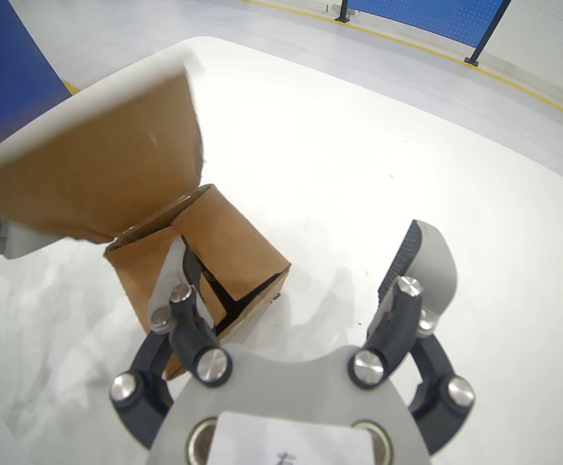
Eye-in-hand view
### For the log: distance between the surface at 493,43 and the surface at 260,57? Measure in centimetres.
273.3 cm or so.

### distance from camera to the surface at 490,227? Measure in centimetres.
The camera is 23.2 cm from the surface at 490,227.

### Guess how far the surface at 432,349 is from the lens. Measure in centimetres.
It's roughly 7.6 cm from the lens.

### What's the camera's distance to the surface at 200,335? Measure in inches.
2.8 in from the camera.

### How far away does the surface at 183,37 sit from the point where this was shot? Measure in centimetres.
Its depth is about 197.9 cm.

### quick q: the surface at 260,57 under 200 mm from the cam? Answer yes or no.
No

